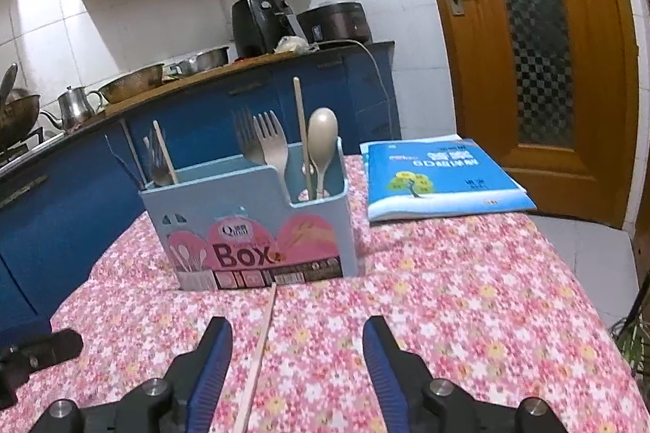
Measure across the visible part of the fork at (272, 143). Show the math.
Actual span ≈ 6.3 cm
Edges: (262, 113), (284, 176)
Apparent span = √((284 − 262)² + (176 − 113)²) = 67 px
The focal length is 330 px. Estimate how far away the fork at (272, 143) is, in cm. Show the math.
Depth = focal length × actual span ÷ apparent span = 330 × 6.3 ÷ 67 = 31.0 cm
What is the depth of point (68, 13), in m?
0.774
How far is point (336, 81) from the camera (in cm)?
112.0
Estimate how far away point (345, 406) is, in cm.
18.3
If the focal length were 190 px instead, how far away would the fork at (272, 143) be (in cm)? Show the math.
Depth = focal length × actual span ÷ apparent span = 190 × 6.3 ÷ 67 = 17.9 cm
